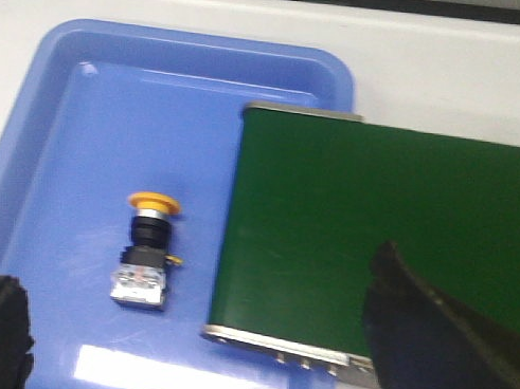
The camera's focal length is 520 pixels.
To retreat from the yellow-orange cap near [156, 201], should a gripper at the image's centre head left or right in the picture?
right
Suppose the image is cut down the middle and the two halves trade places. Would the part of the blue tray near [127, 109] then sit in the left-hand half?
no
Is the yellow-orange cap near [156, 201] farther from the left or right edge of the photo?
right
